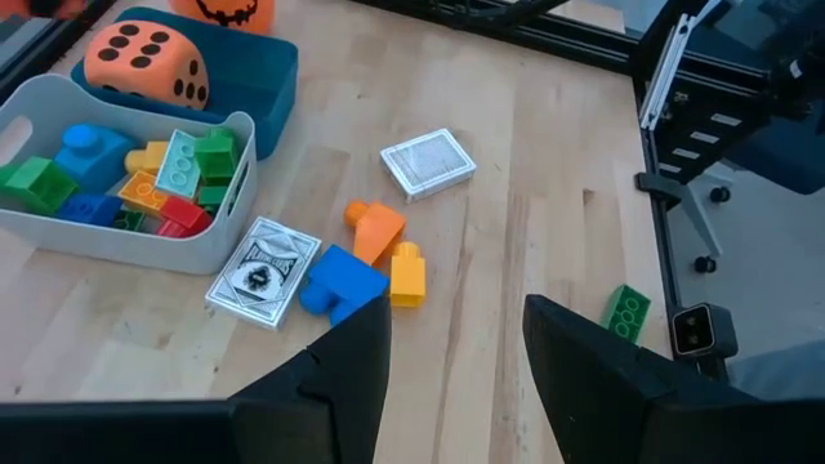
[request] Quick check: the pale teal two-by-four brick at (x=178, y=174) or the blue brick at (x=344, y=284), which is closer to the claw?
[reply] The blue brick.
[request] Quick check: the green brick at (x=628, y=304) or the yellow brick at (x=407, y=277), which is closer to the claw?
[reply] The yellow brick.
